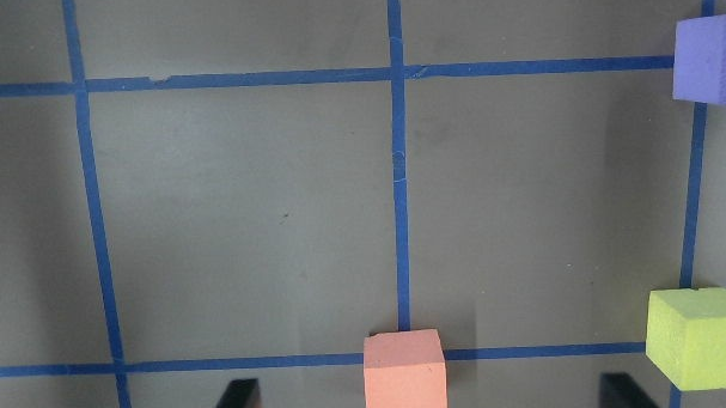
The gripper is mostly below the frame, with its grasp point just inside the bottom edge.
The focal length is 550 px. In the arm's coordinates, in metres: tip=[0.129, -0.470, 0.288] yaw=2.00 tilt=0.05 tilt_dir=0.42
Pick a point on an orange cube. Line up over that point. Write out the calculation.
Orange cube: at (404, 367)
Where the gripper would land: (401, 206)
Gap right in the picture: about 0.000 m
Gap up in the picture: about -0.115 m
Picture right, in the arm's axes = (cos(yaw), sin(yaw)) = (cos(2.00), sin(2.00)) = (-0.416, 0.909)
Picture up, in the arm's axes = (-sin(yaw), cos(yaw)) = (-0.909, -0.416)
Move = gap right * picture right + gap up * picture up = 0.000 * (-0.416, 0.909) + (-0.115) * (-0.909, -0.416) = (0.105, 0.048) m
Target = tip + move = (0.129, -0.470) + (0.105, 0.048) = (0.234, -0.422) m
Distance to move = sqrt(0.105^2 + 0.048^2) = 0.115 m
Lined up already (within 0.02 m)? 0.115 >= 0.02, so no
